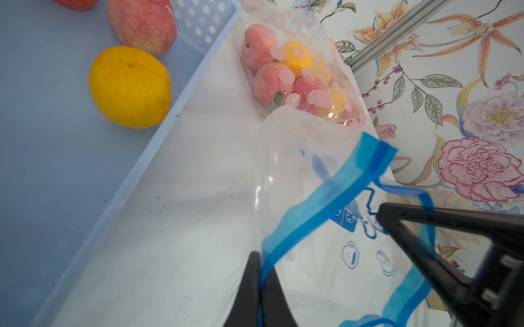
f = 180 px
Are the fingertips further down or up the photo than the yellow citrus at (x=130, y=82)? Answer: Down.
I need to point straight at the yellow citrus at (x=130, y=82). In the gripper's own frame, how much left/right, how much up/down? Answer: Left by 0.103 m, then up by 0.073 m.
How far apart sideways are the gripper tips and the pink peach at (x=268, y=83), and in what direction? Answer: Right by 0.013 m.
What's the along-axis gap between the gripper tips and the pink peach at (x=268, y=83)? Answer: Around 0.222 m.
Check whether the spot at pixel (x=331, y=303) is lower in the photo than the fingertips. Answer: Yes.
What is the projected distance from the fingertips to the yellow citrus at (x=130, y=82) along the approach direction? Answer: Around 0.094 m.
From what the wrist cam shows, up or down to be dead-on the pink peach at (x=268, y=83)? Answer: Up.
